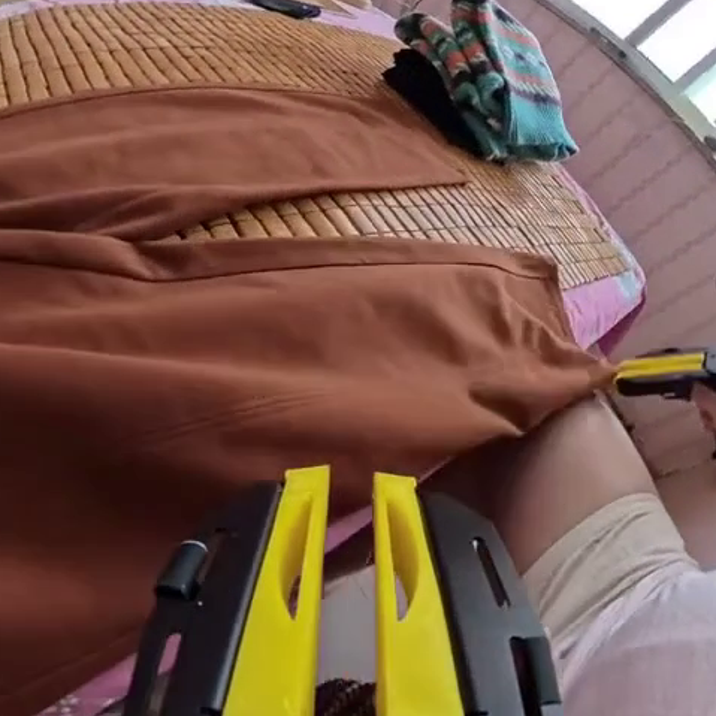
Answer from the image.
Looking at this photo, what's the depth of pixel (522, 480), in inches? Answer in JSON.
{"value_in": 12.9}

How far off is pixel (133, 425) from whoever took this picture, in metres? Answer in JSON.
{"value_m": 0.179}

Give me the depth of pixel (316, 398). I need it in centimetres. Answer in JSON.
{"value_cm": 23.0}

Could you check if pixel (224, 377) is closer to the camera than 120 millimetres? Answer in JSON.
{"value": false}

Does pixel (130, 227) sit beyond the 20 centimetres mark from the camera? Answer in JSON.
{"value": true}

